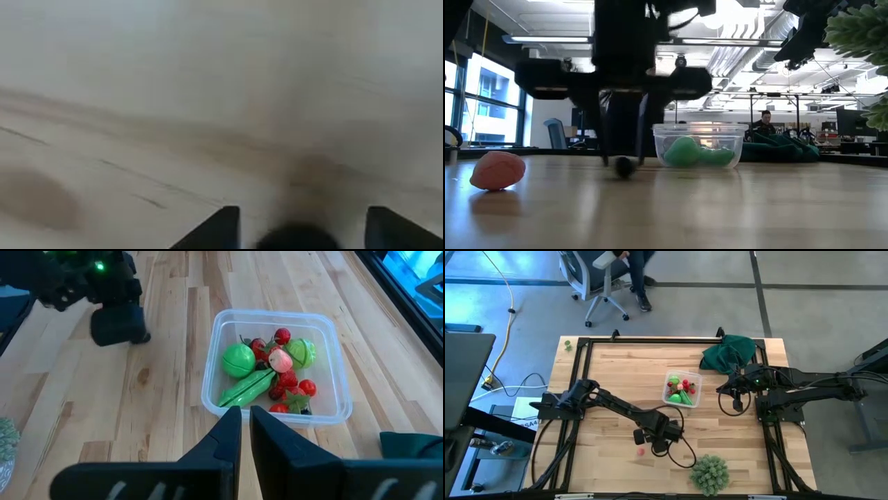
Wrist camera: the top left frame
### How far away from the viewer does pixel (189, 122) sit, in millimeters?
121 mm

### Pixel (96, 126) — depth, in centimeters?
13 cm

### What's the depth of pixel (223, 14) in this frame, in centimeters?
11 cm

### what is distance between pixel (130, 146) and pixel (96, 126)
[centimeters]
1 cm

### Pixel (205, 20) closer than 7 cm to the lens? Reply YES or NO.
NO

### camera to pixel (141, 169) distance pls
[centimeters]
13 cm

